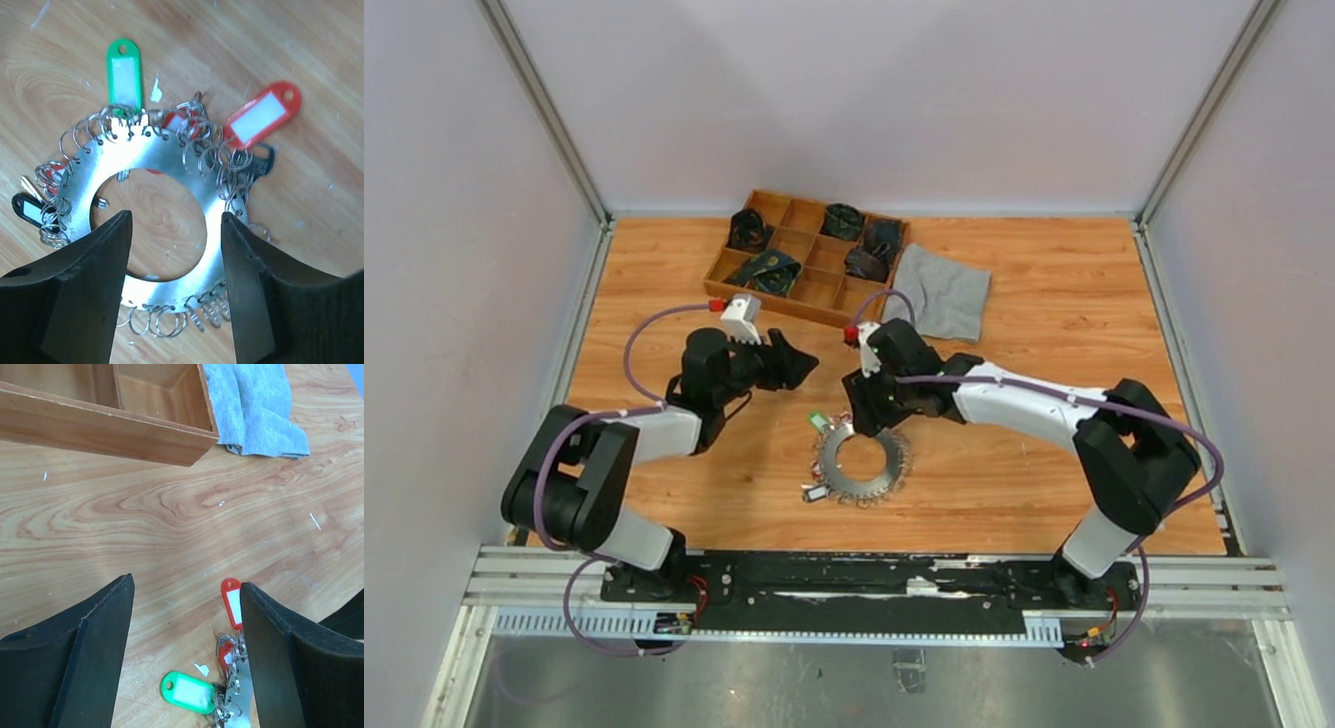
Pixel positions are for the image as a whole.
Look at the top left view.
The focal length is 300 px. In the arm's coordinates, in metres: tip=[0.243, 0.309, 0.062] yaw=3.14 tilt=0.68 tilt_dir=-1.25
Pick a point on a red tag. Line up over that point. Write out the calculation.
Red tag: pixel (260, 115)
Where the gripper would land: (195, 194)
Offset right in the image ≈ 0.038 m
Offset up in the image ≈ 0.050 m
Image right, in the arm's axes = (cos(yaw), sin(yaw)) = (cos(3.14), sin(3.14)) = (-1.000, 0.002)
Image up, in the arm's axes = (-sin(yaw), cos(yaw)) = (-0.002, -1.000)
Move = offset right · image right + offset up · image up = 0.038 · (-1.000, 0.002) + 0.050 · (-0.002, -1.000) = (-0.038, -0.050) m
New position = tip + move = (0.243, 0.309) + (-0.038, -0.050) = (0.205, 0.259) m
Length of the move = √((-0.038)² + (-0.050)²) = 0.063 m
Lined up before the move (within 0.02 m)? 0.063 ≥ 0.02, so no
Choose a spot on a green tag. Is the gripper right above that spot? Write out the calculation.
Green tag: pixel (123, 76)
Where the gripper would land: (195, 194)
Offset right in the image ≈ -0.047 m
Offset up in the image ≈ 0.074 m
Image right, in the arm's axes = (cos(yaw), sin(yaw)) = (cos(3.14), sin(3.14)) = (-1.000, 0.002)
Image up, in the arm's axes = (-sin(yaw), cos(yaw)) = (-0.002, -1.000)
Move = offset right · image right + offset up · image up = -0.047 · (-1.000, 0.002) + 0.074 · (-0.002, -1.000) = (0.047, -0.074) m
New position = tip + move = (0.243, 0.309) + (0.047, -0.074) = (0.290, 0.235) m
Length of the move = √(0.047² + (-0.074)²) = 0.088 m
Lined up (within 0.02 m)? 0.088 ≥ 0.02, so no
